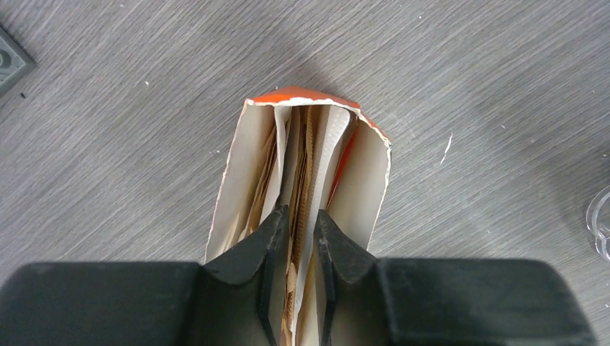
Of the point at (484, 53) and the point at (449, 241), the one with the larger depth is the point at (449, 241).
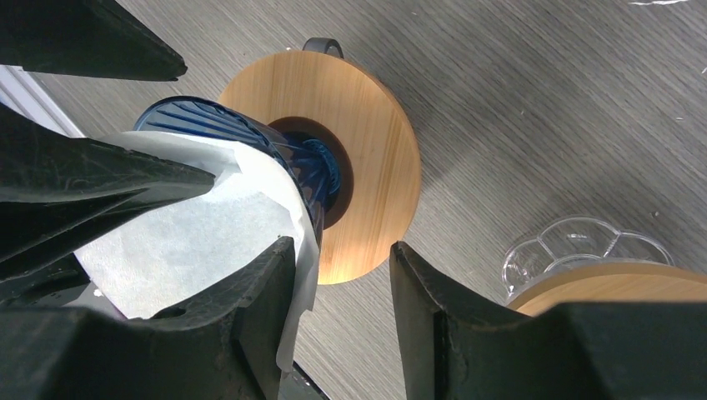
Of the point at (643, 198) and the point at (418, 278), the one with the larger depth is the point at (643, 198).
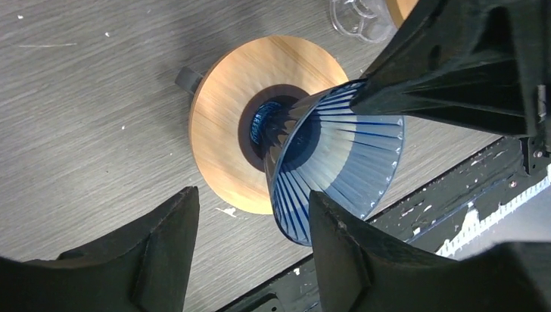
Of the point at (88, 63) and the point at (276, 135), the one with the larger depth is the point at (88, 63).
